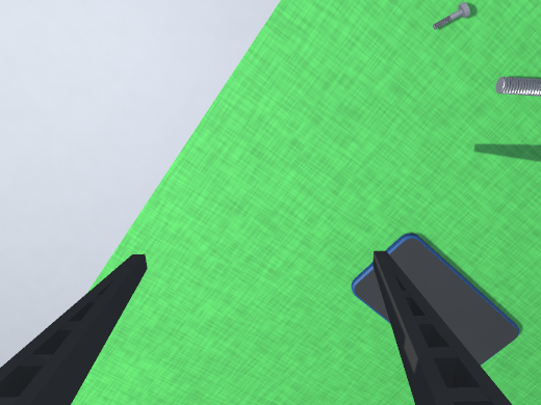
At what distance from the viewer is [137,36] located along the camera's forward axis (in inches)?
46.89

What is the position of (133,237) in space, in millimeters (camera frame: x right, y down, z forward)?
(-111, 29, 356)

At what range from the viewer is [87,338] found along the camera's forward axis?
0.10 meters

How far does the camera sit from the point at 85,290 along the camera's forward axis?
1.51 meters

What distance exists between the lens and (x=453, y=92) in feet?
0.98

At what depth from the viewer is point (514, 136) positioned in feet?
1.01

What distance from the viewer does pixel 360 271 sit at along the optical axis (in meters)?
0.36

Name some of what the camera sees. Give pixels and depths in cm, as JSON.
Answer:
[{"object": "bolt", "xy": [461, 11], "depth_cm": 27.2}, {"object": "phone", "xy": [444, 296], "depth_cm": 35.5}]

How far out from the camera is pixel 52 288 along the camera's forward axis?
151.7 cm

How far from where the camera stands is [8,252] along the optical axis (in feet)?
4.83

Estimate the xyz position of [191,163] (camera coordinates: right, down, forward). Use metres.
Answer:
(-0.059, -0.030, 0.329)

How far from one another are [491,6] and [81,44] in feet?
3.90
